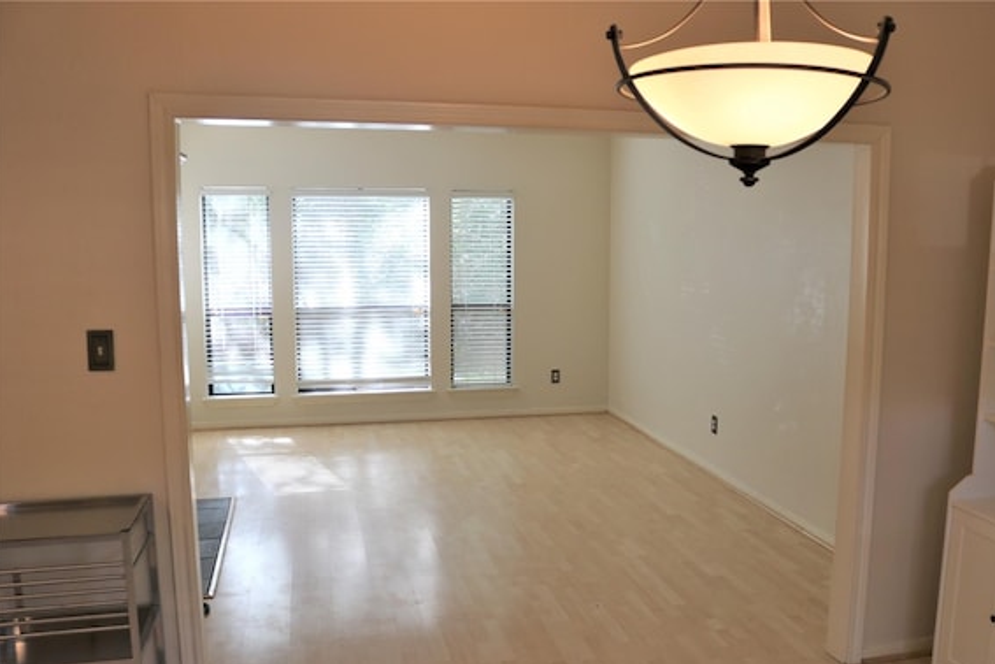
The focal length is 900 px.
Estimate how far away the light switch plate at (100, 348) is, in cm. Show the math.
Edge pixels: (100, 329), (101, 372)
Real span ≈ 12.6 cm
Apparent span = sqrt((101 - 100)^2 + (372 - 329)^2) = 43 px
Depth = focal length * real span / apparent span = 900 * 12.6 / 43 = 263.7 cm
